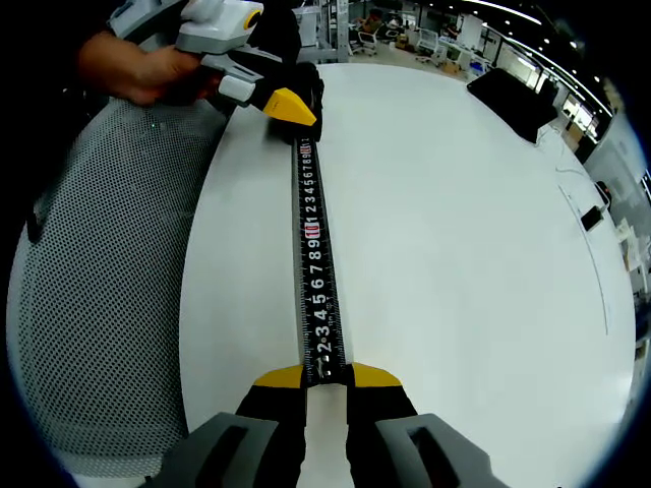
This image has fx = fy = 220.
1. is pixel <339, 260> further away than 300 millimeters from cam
Nope.
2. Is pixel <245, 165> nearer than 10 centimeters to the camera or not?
Nope.
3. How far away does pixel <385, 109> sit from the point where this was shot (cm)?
Approx. 25.0 centimeters.
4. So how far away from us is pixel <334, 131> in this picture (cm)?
Approx. 22.4 centimeters.
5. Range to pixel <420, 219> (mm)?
Approx. 172 millimeters.
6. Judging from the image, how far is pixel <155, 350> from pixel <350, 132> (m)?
Approx. 0.301 meters.
